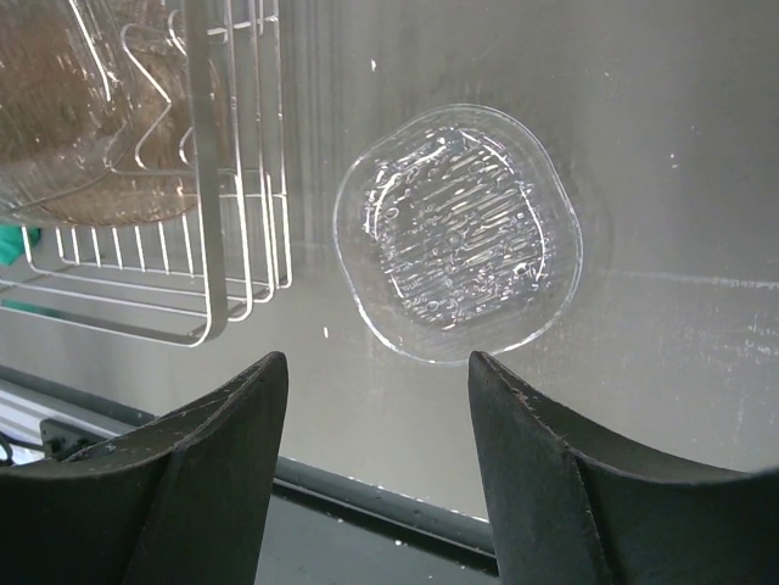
How big is the sideways gap from the hand to the dish rack at pixel x=168, y=280, and which way? Answer: Left 0.195 m.
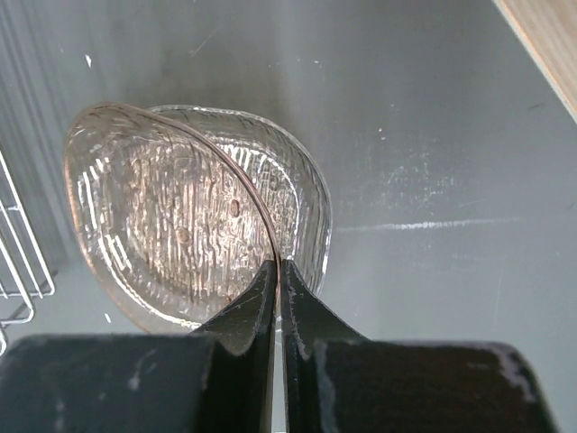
How big is the sideways gap from the hand to the dish rack at pixel x=34, y=275, and which way? Answer: Left 0.190 m.
